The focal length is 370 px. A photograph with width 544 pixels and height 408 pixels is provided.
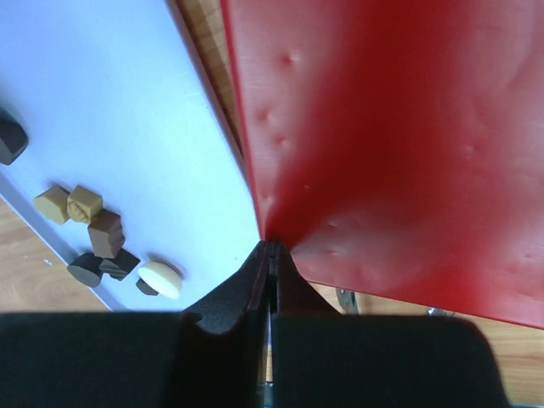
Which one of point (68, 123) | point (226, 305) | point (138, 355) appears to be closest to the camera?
point (138, 355)

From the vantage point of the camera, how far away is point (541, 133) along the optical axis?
84mm

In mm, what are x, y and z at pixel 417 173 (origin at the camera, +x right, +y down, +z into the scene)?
(42, -9, 103)

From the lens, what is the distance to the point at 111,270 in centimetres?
31.2

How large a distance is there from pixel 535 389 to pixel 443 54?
310 mm

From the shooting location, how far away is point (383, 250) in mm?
128

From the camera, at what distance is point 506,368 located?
10.53 inches

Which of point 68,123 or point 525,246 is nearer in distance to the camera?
point 525,246

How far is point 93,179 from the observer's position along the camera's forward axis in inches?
10.33

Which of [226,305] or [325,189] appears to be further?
[325,189]

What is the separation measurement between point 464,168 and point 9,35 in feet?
0.769

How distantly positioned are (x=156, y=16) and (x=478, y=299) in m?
0.178

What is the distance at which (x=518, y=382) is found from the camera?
273mm

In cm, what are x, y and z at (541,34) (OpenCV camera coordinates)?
(5.6, -3.5, 7.2)

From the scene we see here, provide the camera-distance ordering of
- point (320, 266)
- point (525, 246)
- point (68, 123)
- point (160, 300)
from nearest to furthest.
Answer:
point (525, 246)
point (320, 266)
point (68, 123)
point (160, 300)

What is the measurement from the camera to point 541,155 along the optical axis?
0.288ft

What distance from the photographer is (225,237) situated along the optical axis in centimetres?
26.0

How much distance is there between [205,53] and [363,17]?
11.0cm

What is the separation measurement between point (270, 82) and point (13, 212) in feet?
1.093

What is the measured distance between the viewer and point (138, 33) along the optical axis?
0.576ft

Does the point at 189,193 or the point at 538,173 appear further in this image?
the point at 189,193

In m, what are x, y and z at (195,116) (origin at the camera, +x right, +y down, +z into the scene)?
(-0.041, -0.047, 0.198)
